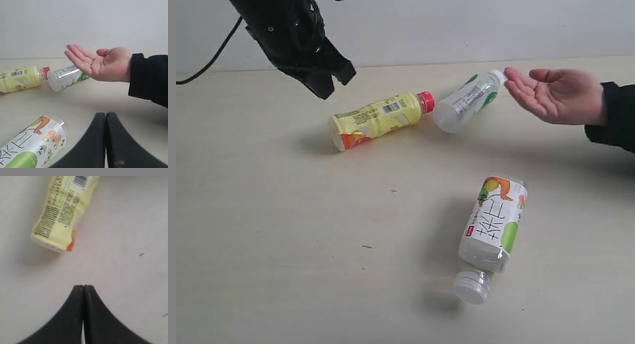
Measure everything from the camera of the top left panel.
1. I need to line up with the white-green label near (65, 77). How far sideways?
About 103 millimeters left.
2. where's the wider bottle near (30, 145) from the tool tip, lateral vertical and depth
Travel 114 millimeters left, 122 millimeters down and 120 millimeters forward.
3. Tell me whether the jaws would still fall short of the white-green label near (65, 77) once pushed 200 millimeters along their axis. Answer yes or no.
yes
